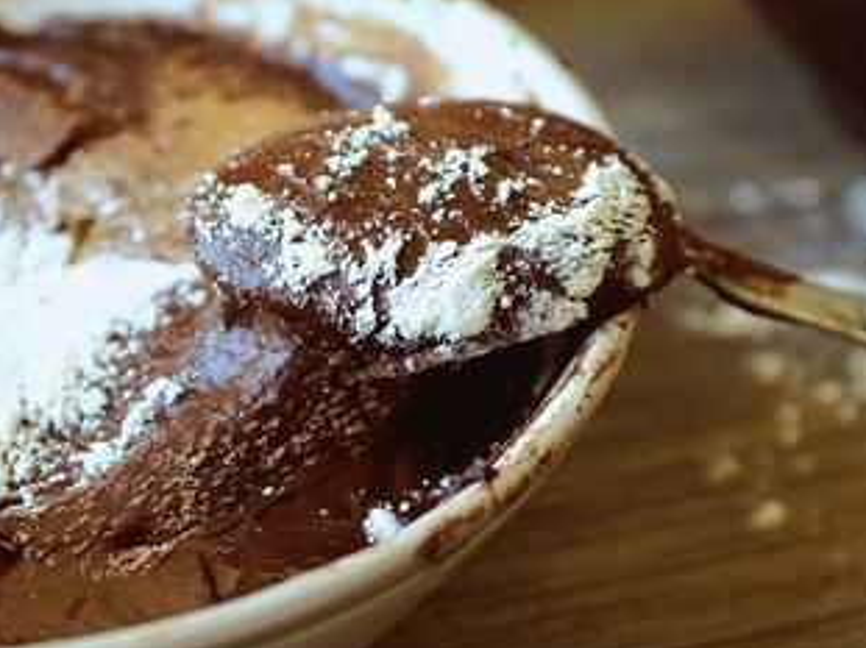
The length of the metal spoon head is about 0.064 m.
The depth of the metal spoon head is 0.325 m.
